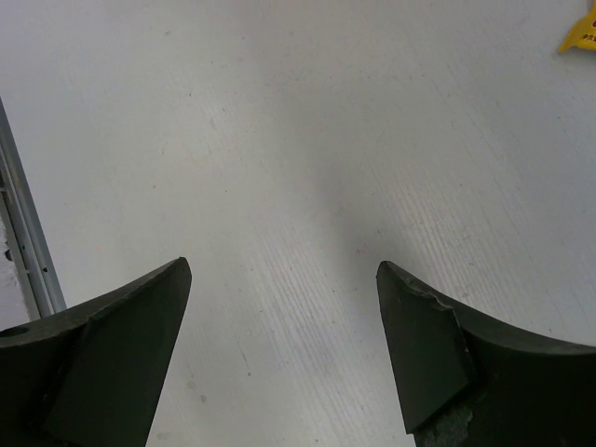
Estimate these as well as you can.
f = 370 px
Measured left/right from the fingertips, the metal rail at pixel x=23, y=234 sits 279 millimetres left.
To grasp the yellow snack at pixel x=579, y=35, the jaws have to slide right.
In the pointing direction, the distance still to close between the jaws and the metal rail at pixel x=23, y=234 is 148 millimetres.
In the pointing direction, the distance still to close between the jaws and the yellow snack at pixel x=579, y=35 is 167 millimetres.
